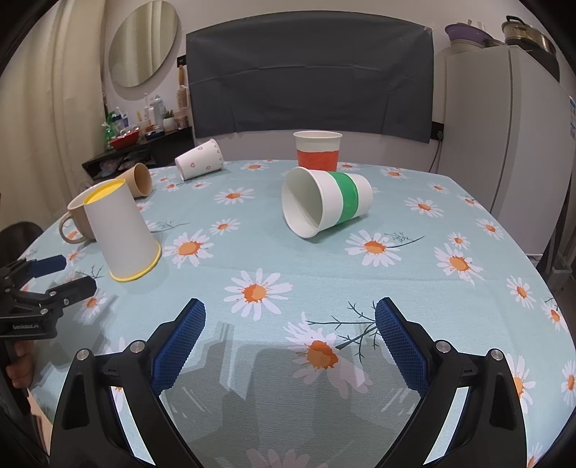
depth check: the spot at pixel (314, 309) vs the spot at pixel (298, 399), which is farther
the spot at pixel (314, 309)
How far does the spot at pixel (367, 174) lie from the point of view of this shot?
41cm
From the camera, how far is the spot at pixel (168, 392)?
10cm
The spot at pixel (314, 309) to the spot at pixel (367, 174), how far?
34cm
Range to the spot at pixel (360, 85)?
74cm
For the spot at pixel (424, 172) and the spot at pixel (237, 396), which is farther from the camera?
the spot at pixel (424, 172)
